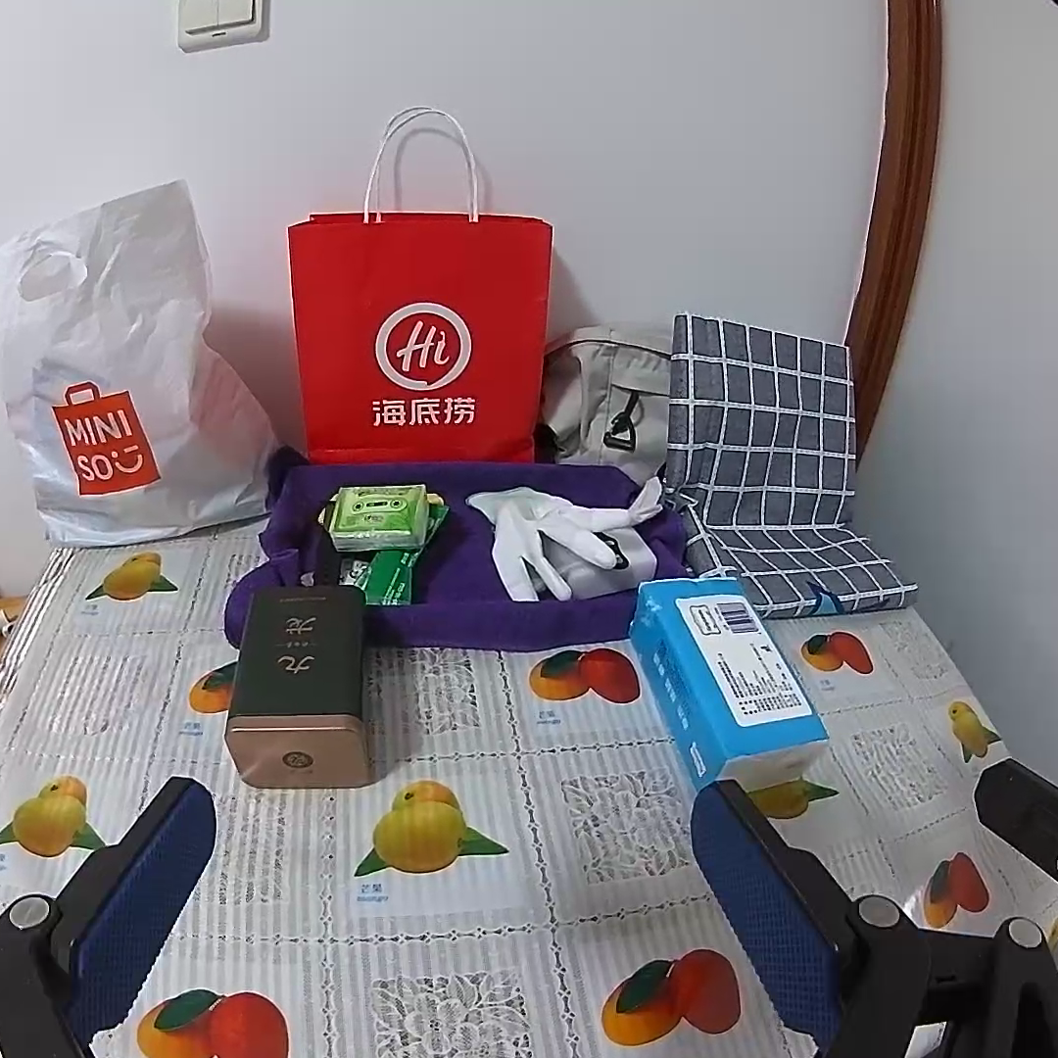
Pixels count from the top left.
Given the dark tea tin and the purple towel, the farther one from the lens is the purple towel.
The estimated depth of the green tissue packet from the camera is 48 centimetres.
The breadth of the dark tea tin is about 8 centimetres.
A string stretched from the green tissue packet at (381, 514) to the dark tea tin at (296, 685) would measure 19 centimetres.
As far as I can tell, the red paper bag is 50 centimetres from the camera.
